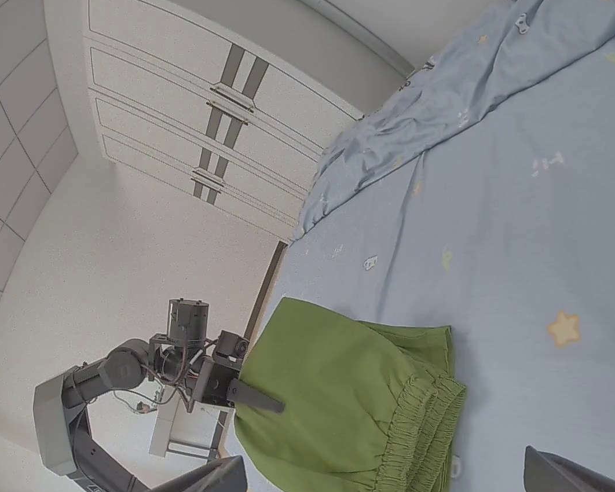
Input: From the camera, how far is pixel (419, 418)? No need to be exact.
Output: 10 inches
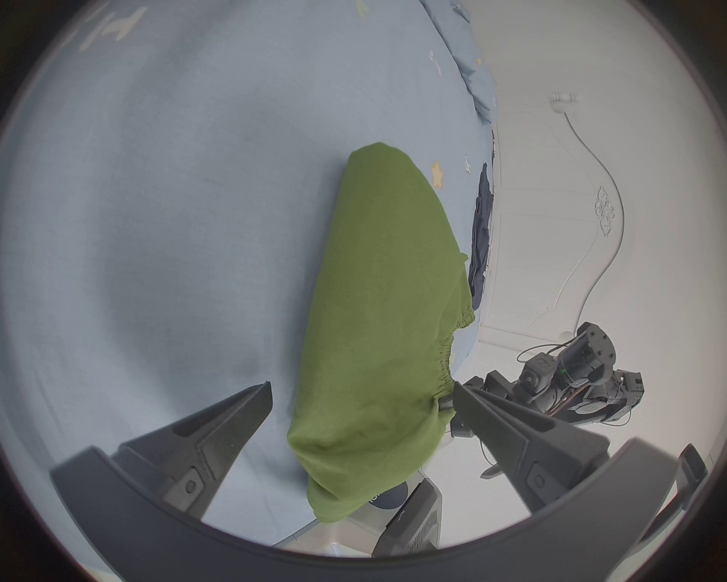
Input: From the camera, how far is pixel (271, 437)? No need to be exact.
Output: 4 inches
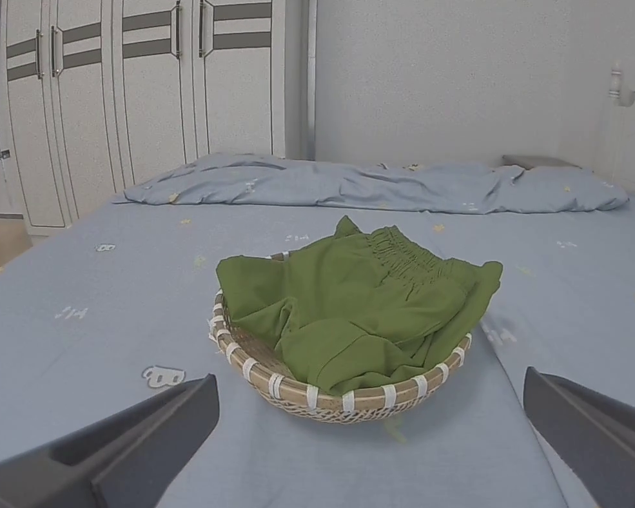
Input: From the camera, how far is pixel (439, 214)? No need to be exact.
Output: 32 inches
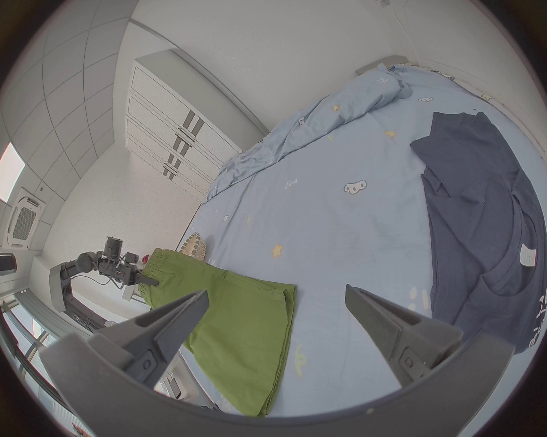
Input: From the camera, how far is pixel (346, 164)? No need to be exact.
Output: 14 inches
